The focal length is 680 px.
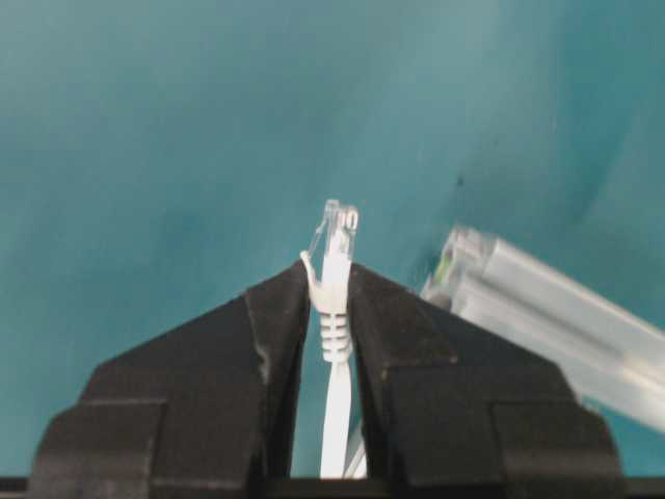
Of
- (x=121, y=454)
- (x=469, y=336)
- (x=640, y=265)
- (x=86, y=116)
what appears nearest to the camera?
(x=121, y=454)

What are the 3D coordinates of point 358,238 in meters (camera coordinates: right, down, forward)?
(0.010, -0.007, 0.228)

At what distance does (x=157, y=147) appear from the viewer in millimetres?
205

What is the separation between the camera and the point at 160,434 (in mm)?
75

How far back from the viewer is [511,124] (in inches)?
9.37

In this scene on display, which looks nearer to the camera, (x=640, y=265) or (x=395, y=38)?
(x=395, y=38)

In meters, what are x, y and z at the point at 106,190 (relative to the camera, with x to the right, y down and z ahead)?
(-0.067, -0.021, 0.203)

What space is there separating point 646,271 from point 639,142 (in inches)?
1.99

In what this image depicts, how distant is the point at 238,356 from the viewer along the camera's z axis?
90 millimetres

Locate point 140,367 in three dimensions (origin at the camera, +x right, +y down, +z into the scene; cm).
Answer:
(-2.4, 1.4, 8.6)

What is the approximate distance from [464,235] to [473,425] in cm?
16.0

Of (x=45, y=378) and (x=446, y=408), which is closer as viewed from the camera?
(x=446, y=408)

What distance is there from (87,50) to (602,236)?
0.191 m

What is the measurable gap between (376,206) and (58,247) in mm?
101

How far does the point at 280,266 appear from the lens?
0.727 feet

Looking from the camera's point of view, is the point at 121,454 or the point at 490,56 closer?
the point at 121,454

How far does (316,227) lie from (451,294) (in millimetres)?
49

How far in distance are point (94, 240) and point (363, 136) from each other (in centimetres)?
9.1

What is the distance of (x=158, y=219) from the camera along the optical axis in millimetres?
208

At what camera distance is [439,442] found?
75 mm

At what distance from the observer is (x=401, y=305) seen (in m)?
0.114

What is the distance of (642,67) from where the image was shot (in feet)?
0.818

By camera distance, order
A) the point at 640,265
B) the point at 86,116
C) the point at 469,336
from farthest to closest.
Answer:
the point at 640,265 > the point at 86,116 > the point at 469,336
